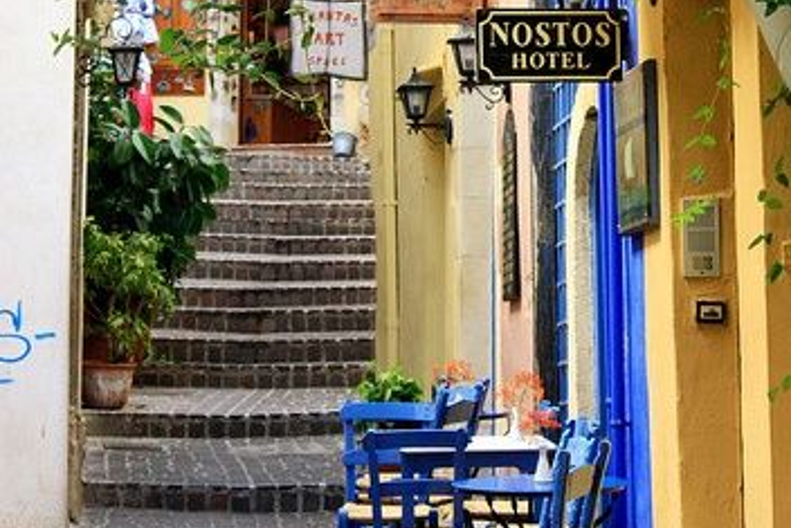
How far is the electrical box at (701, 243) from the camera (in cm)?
991.4
